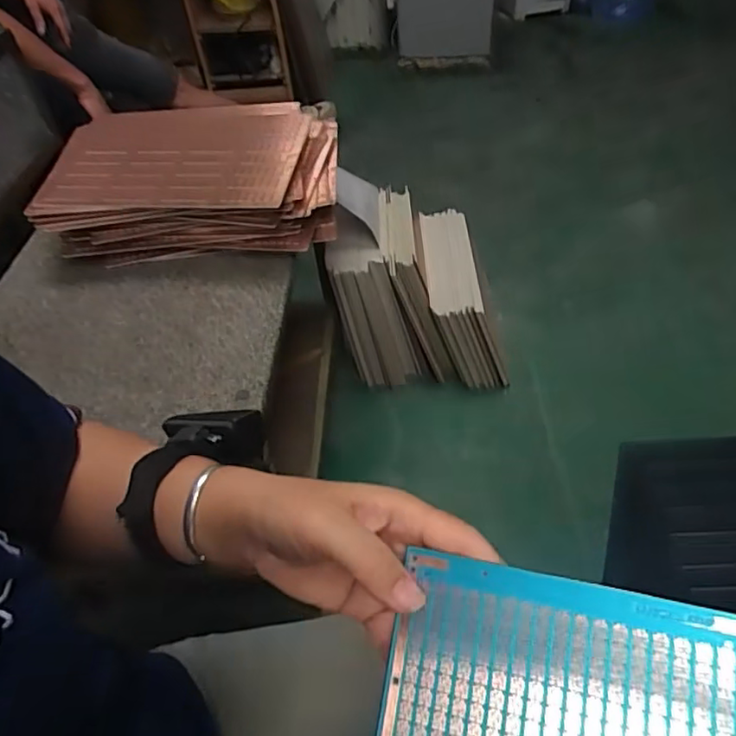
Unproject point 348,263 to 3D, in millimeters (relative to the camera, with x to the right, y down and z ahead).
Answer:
(-36, -197, 1108)

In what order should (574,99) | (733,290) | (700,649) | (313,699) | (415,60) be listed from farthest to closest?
1. (415,60)
2. (574,99)
3. (733,290)
4. (313,699)
5. (700,649)

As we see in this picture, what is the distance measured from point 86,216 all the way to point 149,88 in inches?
41.74

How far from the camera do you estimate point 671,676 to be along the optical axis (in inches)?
9.34

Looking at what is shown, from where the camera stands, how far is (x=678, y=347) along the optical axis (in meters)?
1.44

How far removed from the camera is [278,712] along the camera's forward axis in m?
0.49

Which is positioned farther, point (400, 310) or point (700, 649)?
point (400, 310)

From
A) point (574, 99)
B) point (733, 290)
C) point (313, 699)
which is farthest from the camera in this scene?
point (574, 99)

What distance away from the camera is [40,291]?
2.669ft

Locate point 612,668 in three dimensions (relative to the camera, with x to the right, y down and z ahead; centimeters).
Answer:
(10.0, 12.2, 24.6)

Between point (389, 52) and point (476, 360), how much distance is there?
1.65 m

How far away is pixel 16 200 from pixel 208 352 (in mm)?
474

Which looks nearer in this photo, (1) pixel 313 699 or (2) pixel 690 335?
(1) pixel 313 699

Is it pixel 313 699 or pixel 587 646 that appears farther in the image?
pixel 313 699

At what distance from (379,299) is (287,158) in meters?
0.38

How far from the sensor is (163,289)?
0.79 m

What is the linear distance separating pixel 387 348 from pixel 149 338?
57.0 cm

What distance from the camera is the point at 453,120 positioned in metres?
2.06

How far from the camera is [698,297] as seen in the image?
4.687ft

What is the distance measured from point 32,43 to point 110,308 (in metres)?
0.71

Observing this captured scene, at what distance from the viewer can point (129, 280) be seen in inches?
31.85

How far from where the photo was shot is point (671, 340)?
4.722 ft

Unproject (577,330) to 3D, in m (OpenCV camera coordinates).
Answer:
(0.517, -0.093, 1.458)
